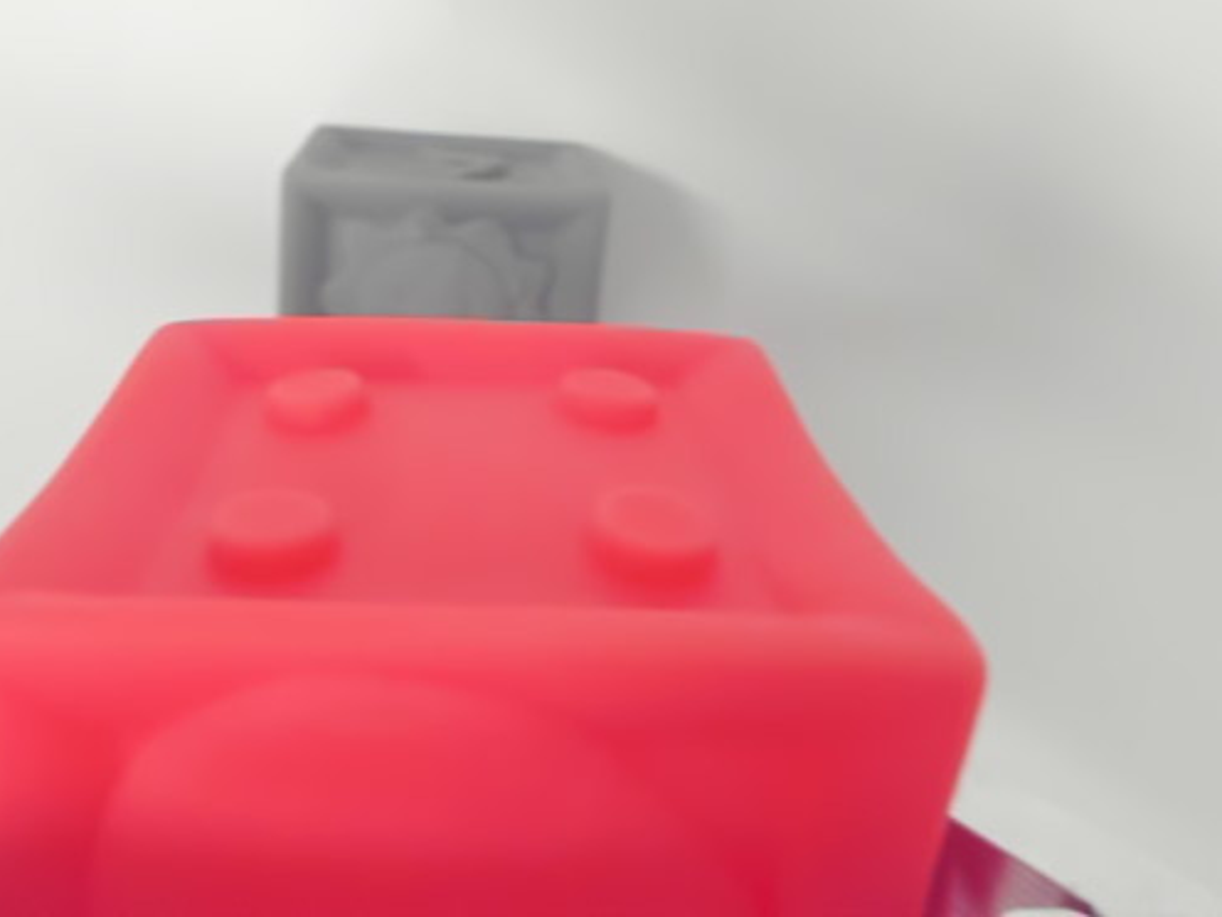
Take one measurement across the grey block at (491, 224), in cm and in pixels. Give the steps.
True size ≈ 5.4 cm
Edge pixels: (285, 219), (605, 227)
Size in the image = √((605 − 285)² + (227 − 219)²) = 320 px
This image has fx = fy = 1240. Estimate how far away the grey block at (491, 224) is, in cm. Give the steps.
Distance = focal length × true size / size in the image = 1240 × 5.4 / 320 = 20.9 cm
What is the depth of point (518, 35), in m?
0.253
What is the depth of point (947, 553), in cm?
28.4
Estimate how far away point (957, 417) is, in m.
0.275
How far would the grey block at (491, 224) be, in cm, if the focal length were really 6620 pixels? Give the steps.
Distance = focal length × true size / size in the image = 6620 × 5.4 / 320 = 111.7 cm
